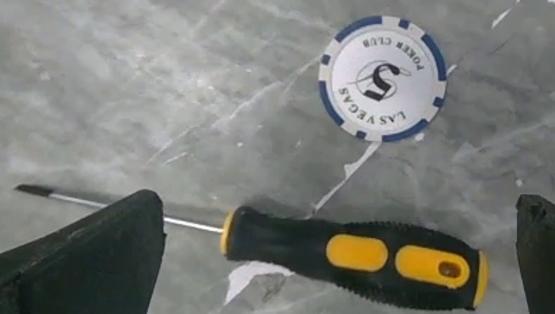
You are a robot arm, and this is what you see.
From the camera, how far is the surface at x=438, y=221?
I'd say 202 millimeters.

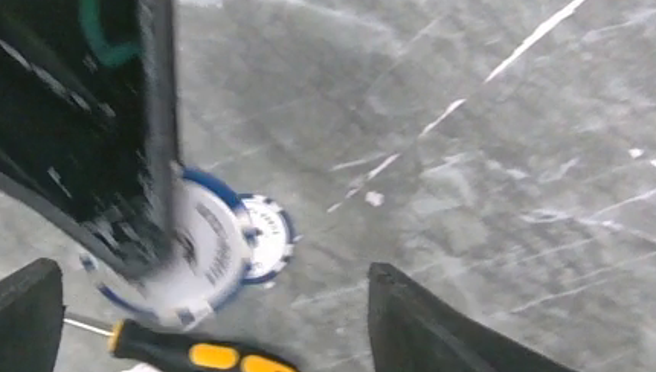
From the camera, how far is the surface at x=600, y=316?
I'd say 309 millimeters.

